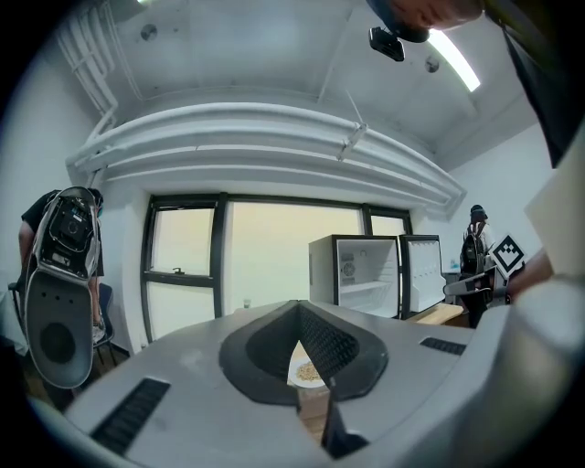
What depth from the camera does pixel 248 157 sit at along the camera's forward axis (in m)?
1.144

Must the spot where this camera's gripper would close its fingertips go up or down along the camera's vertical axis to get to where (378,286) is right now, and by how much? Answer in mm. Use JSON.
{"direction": "down", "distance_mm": 222}

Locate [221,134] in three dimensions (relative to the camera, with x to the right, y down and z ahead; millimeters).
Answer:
(-535, -728, 819)

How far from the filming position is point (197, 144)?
849 mm

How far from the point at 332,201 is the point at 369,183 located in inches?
19.04

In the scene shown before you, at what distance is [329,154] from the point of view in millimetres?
1077

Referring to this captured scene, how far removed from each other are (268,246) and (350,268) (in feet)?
2.763

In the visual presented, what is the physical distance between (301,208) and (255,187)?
0.542 m

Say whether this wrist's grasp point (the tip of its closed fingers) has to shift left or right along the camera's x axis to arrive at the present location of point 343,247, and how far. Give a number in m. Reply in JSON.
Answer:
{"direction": "right", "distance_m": 0.288}

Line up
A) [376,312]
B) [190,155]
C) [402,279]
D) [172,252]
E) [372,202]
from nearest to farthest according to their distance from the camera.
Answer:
[402,279], [376,312], [190,155], [172,252], [372,202]

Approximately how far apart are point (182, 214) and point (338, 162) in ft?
5.535

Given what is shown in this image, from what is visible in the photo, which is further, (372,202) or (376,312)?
(372,202)

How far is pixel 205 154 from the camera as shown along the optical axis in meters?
1.014

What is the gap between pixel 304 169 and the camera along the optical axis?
4.135 feet

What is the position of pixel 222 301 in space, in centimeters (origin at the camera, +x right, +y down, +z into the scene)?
(-67.9, 64.1, 114.4)

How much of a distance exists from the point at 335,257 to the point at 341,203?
119.1 cm

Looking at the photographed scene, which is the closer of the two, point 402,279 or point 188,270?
point 402,279

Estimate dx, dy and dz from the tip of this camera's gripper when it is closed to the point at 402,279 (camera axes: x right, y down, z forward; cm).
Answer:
(56.0, 18.7, 48.8)

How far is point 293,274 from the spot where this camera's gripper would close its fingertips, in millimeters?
1302

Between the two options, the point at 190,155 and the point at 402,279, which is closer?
the point at 402,279

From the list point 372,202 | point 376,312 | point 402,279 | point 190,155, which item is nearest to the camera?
point 402,279

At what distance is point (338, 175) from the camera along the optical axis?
4.366 ft

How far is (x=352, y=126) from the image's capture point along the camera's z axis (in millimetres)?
794

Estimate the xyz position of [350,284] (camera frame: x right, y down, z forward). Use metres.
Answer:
(0.340, 0.311, 0.775)

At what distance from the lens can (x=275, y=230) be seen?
1.417 m

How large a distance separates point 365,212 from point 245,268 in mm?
1529

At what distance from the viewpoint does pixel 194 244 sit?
120.7 centimetres
